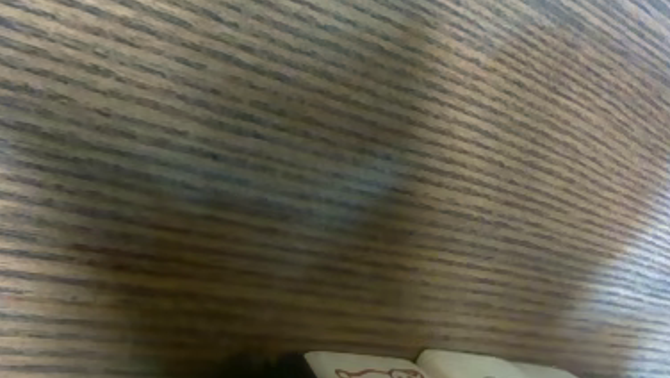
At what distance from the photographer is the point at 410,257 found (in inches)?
4.37

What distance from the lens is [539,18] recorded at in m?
0.110

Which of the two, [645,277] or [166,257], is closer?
[166,257]

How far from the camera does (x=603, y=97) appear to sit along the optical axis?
0.129 metres

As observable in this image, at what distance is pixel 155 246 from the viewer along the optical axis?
0.080m

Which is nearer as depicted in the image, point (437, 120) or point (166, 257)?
point (166, 257)

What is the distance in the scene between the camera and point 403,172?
0.336 ft

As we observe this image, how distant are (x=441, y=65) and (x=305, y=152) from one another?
0.029 m

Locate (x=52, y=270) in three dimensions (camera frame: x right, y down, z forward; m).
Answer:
(-0.037, 0.011, 0.073)

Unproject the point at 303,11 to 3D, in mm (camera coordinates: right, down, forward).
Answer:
(-5, -25, 82)

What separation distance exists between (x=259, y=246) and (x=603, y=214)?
0.092m

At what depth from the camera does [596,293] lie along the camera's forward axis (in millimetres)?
155

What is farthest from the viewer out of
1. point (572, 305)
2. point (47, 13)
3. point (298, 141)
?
point (572, 305)

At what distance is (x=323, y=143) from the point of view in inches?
3.58

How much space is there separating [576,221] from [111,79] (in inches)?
4.32

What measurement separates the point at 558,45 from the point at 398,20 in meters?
0.040

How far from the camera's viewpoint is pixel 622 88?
0.431ft

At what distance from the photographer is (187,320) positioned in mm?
87

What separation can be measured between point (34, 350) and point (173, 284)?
0.021 metres

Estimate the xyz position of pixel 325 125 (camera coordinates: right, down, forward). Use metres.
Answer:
(-0.002, -0.010, 0.090)

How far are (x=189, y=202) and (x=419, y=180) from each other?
0.043 metres

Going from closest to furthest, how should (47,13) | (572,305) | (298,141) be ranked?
1. (47,13)
2. (298,141)
3. (572,305)

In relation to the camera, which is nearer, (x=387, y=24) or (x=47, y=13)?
(x=47, y=13)
